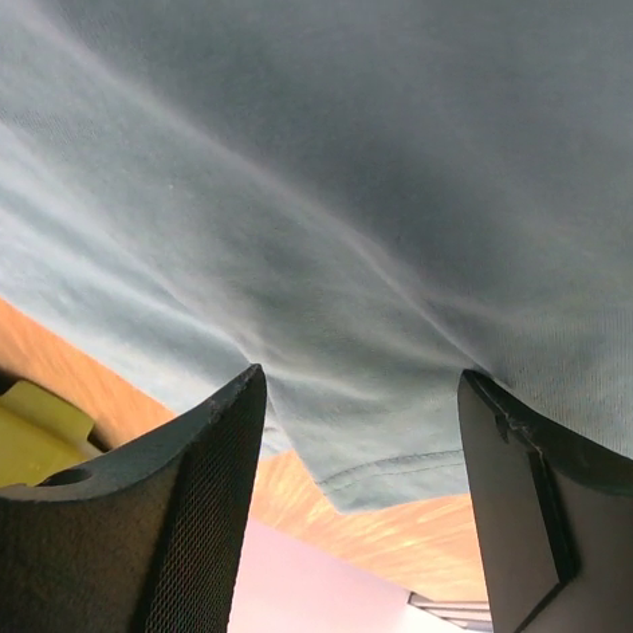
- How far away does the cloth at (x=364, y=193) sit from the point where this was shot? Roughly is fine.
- 11 cm, roughly.
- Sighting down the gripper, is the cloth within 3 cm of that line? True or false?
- false
